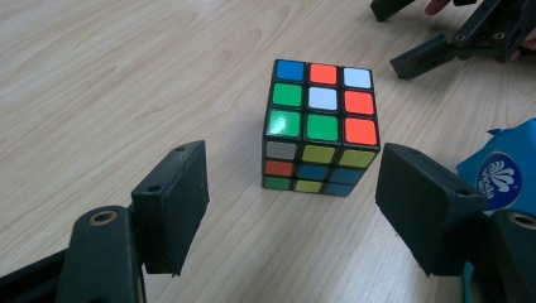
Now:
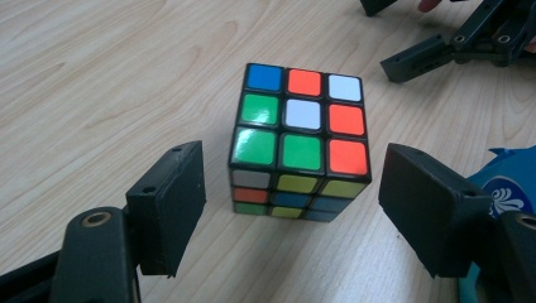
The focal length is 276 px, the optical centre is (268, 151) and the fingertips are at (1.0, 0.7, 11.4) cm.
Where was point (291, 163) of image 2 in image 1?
[313, 136]
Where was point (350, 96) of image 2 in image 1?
[362, 84]
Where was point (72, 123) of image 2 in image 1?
[124, 115]
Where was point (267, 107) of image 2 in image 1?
[293, 94]
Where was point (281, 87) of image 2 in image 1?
[304, 78]
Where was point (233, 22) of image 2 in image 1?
[257, 29]
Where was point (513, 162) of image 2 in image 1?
[507, 139]
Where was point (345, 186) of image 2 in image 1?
[359, 155]
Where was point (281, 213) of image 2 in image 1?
[303, 188]
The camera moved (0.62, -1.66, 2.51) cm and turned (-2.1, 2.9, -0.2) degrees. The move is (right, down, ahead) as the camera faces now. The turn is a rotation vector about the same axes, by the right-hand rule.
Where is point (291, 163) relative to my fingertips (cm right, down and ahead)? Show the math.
Same point in image 1: (313, 136)
Lens distortion: small
Without the rotation = (313, 136) rotated by (2.1, -2.9, 0.2) degrees = (299, 126)
Shift in y = 126 - 163 = -37 px
Pixels from centre = 126 - 151 = -25 px
Depth = (focal length * move down - pixels from centre * move ahead) / shift = (276 * (-1.66) - (-25) * 2.51) / (-37) = (-458.16 - (-62.75)) / (-37) = -395.41 / (-37) = 10.7 cm
Right of the camera = (x - centre x) * depth / focal length = (291 - 268) * 10.7 / 276 = 0.9 cm
Down from the camera = (y - centre y) * depth / focal length = (163 - 151) * 10.7 / 276 = 0.5 cm
From the fingertips = (right, down, depth) - fingertips = (0.9, 0.5, 10.7) - (1.0, 0.7, 11.4) = (-0.1, -0.2, -0.7) cm
Between the fingers? yes
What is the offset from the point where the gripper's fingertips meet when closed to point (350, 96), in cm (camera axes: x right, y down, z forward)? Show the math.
Same point in image 1: (362, 84)
Lens distortion: small
Without the rotation = (362, 84) rotated by (2.1, -2.9, 0.2) degrees = (348, 75)
Shift in y = 75 - 96 = -21 px
Pixels from centre = 75 - 151 = -76 px
Depth = (focal length * move down - pixels from centre * move ahead) / shift = (276 * (-1.66) - (-76) * 2.51) / (-21) = (-458.16 - (-190.76)) / (-21) = -267.4 / (-21) = 12.7 cm
Right of the camera = (x - centre x) * depth / focal length = (350 - 268) * 12.7 / 276 = 3.8 cm
Down from the camera = (y - centre y) * depth / focal length = (96 - 151) * 12.7 / 276 = -2.5 cm
From the fingertips = (right, down, depth) - fingertips = (3.8, -2.5, 12.7) - (1.0, 0.7, 11.4) = (2.8, -3.2, 1.3) cm
Between the fingers? no
